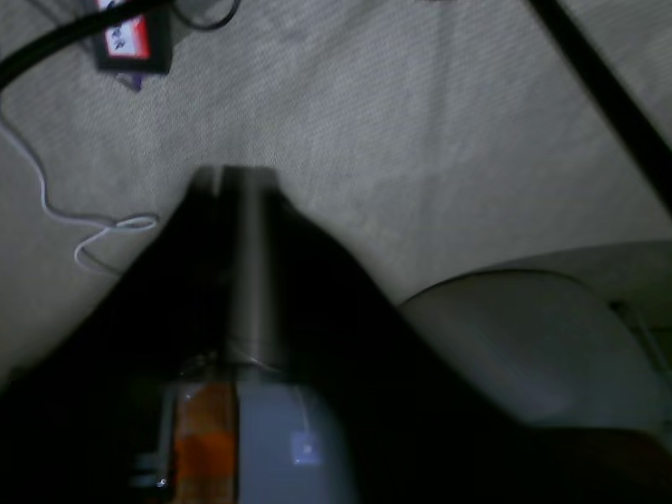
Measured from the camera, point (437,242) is 1043 mm away.
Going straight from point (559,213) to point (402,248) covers 291 mm.
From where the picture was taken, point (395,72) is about 713 mm away.
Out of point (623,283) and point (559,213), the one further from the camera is point (623,283).
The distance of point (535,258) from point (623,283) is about 268 mm.
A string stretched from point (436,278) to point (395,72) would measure 544 mm.
